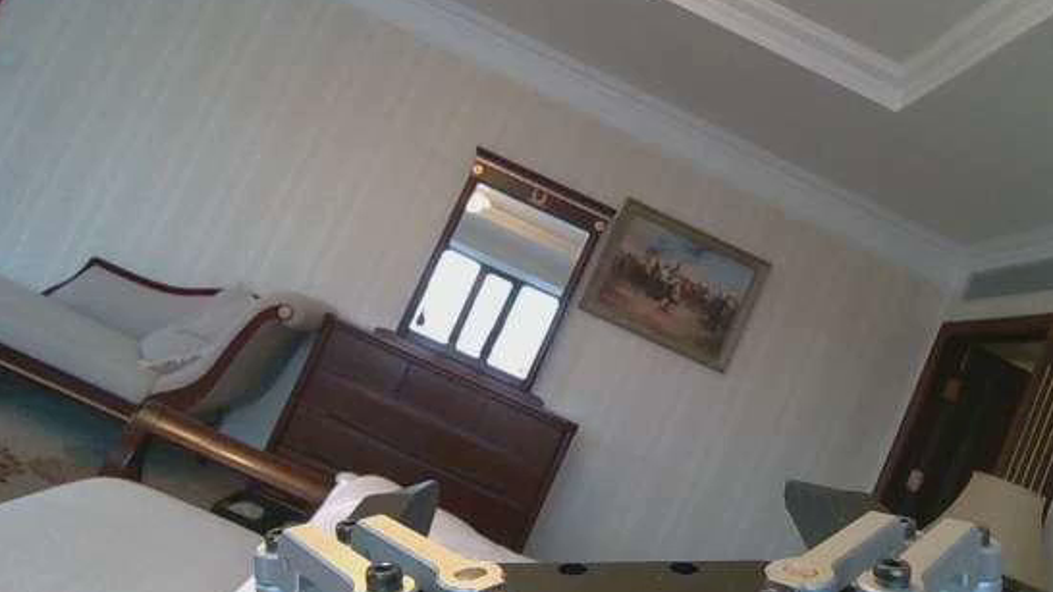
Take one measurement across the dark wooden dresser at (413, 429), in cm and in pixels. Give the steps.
Actual size ≈ 113.8 cm
Edges: (299, 378), (547, 489)
Size in the image = sqrt((547 - 299)^2 + (489 - 378)^2) = 272 px
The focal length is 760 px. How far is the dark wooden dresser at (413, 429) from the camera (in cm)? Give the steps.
Depth = focal length * actual size / size in the image = 760 * 113.8 / 272 = 318.0 cm
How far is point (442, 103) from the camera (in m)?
3.75
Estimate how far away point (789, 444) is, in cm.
383.2
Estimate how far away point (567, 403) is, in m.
3.74
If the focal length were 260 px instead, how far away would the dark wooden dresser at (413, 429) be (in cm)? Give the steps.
Depth = focal length * actual size / size in the image = 260 * 113.8 / 272 = 108.8 cm
